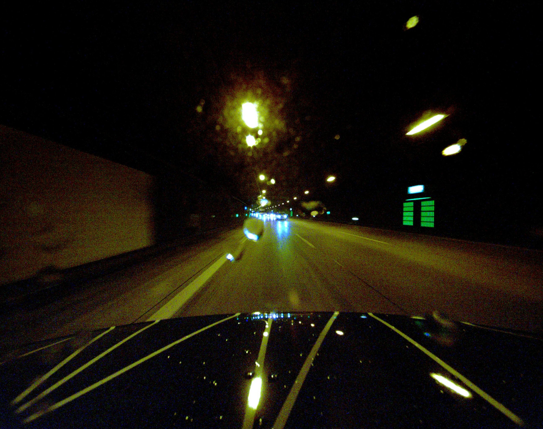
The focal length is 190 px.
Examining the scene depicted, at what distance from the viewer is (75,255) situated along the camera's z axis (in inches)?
209

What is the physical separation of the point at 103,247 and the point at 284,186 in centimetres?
2043

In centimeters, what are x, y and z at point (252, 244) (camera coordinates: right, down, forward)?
(-111, 156, 1056)

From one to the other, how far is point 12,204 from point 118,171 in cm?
307

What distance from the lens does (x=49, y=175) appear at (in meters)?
4.70

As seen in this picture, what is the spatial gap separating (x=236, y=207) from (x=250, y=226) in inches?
309

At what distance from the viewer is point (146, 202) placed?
327 inches

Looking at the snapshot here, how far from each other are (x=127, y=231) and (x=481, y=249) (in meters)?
13.5

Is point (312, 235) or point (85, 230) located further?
point (312, 235)

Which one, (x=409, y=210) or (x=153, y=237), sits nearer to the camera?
(x=153, y=237)

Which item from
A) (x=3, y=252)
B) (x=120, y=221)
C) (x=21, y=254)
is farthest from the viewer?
(x=120, y=221)

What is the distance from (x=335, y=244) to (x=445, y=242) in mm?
4920

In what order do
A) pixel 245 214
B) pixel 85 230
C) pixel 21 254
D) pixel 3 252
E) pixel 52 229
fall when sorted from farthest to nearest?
1. pixel 245 214
2. pixel 85 230
3. pixel 52 229
4. pixel 21 254
5. pixel 3 252

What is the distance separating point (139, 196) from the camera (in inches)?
310

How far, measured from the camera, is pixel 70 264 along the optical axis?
17.0 ft

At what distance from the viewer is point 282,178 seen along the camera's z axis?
61.9ft

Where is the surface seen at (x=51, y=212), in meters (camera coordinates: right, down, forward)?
(-5.49, -0.11, 4.73)

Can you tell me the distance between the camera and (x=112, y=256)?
21.5 ft

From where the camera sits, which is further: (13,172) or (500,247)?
(500,247)

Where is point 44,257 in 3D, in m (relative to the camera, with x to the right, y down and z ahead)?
(-5.50, 0.98, 4.60)

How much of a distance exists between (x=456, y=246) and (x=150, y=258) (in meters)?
12.4

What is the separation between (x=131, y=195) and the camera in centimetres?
743

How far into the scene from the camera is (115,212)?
665 cm
